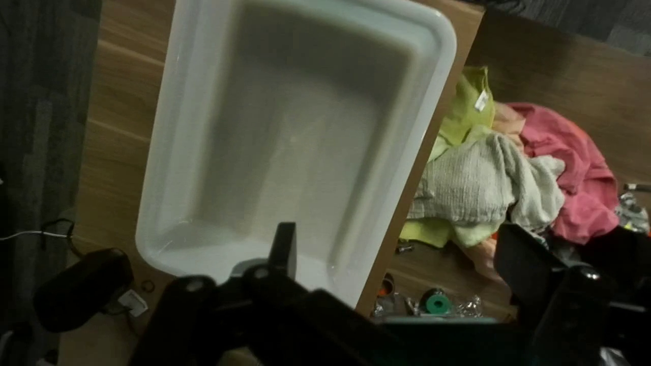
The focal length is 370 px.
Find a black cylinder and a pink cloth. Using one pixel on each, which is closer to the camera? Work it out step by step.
Black cylinder: at (84, 292), depth ≈ 74.3 cm
Pink cloth: at (574, 167), depth ≈ 66.8 cm
Compare the depths: 66.8 < 74.3
Answer: pink cloth
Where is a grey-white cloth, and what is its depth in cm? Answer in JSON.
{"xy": [467, 183], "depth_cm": 65.2}
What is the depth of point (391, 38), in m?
0.361
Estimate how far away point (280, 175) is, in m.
0.469
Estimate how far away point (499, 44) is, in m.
0.666
